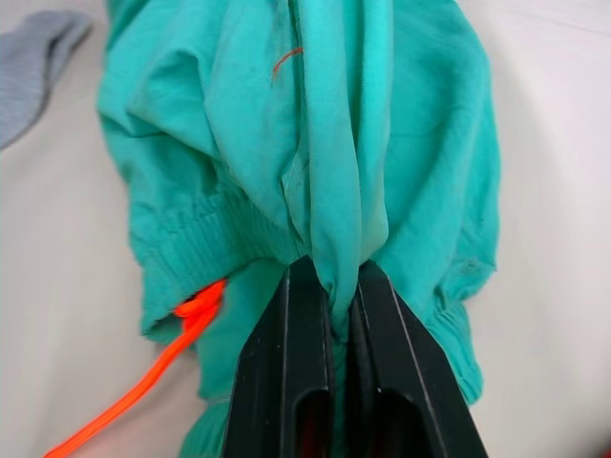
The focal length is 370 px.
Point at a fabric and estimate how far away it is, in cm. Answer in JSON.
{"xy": [355, 156], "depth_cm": 7.7}
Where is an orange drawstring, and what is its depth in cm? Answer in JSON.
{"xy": [198, 310], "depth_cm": 13.3}
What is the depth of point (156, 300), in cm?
14.1
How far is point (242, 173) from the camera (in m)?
0.107
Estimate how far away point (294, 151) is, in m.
0.097
